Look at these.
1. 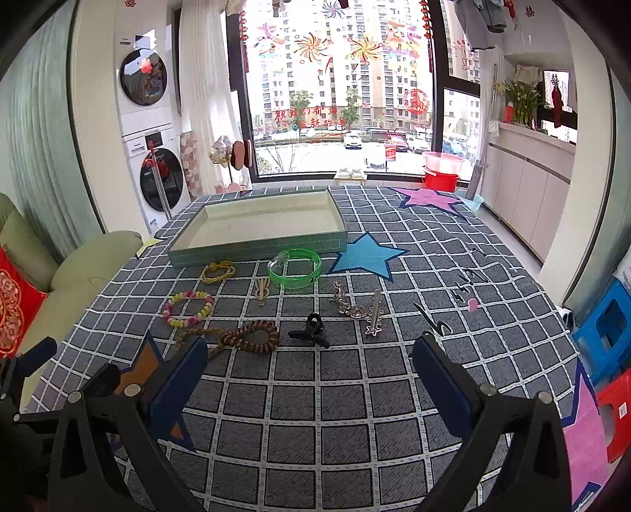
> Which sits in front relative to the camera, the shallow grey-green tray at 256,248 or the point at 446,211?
the shallow grey-green tray at 256,248
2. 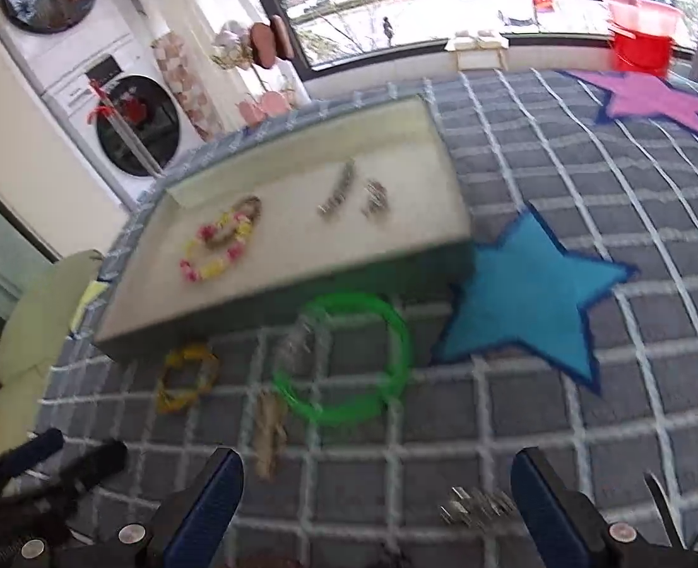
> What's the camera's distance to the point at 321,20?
171.9 cm
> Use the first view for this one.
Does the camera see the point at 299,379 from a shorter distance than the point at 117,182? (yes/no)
yes
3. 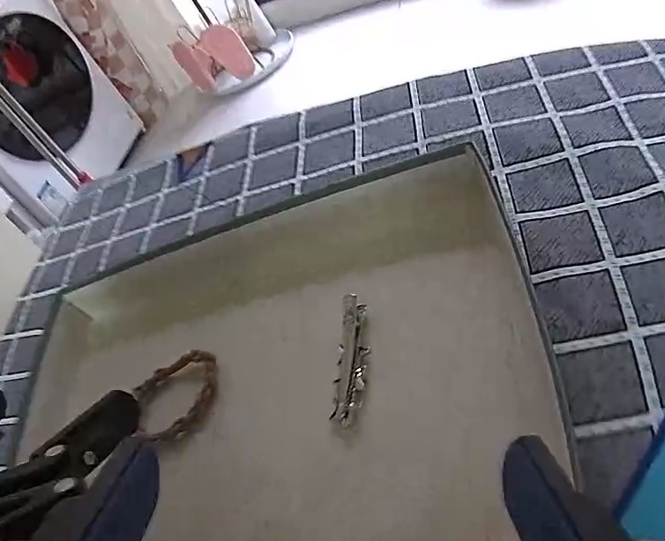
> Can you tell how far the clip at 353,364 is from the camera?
24.5 cm
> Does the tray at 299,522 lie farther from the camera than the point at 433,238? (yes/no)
no
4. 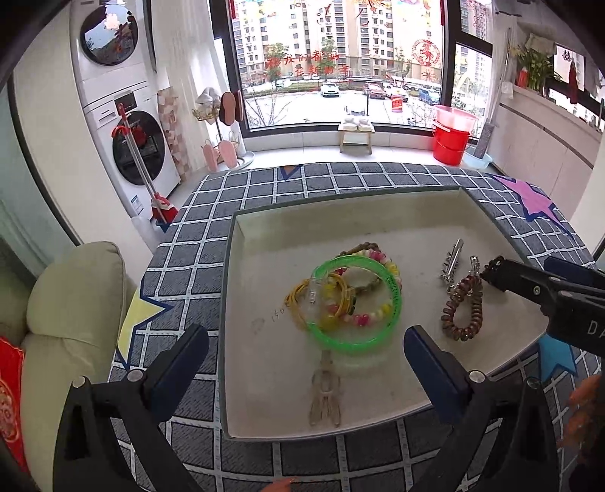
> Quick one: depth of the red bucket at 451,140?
135.8 cm
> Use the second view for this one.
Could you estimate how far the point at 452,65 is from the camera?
170.4 cm
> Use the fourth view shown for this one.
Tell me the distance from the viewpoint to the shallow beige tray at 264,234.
25.0 cm
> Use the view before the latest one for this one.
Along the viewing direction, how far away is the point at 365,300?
27.3 cm
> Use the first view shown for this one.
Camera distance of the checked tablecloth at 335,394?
19.1 cm
